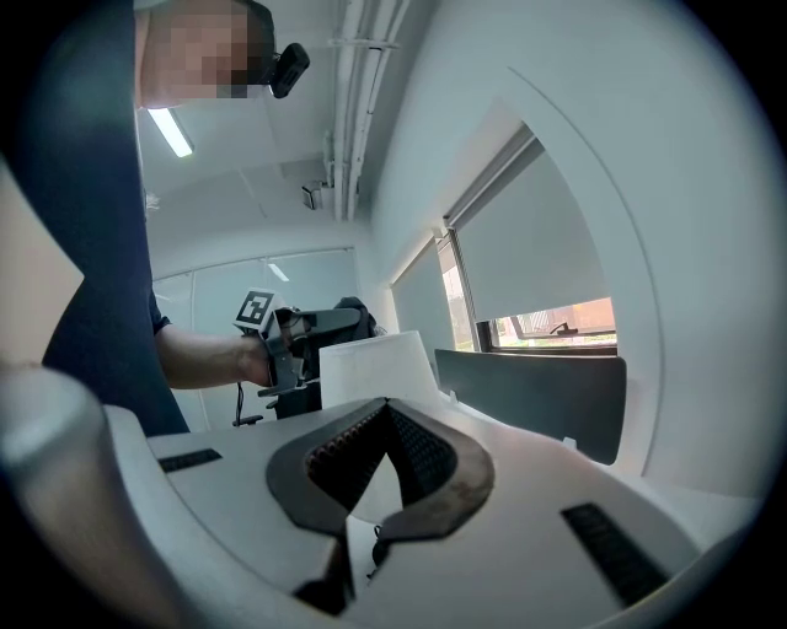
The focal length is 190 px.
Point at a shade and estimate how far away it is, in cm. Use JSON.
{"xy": [375, 369], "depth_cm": 14.7}
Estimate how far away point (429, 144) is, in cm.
81.0
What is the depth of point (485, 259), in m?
0.865
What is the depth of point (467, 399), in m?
0.716
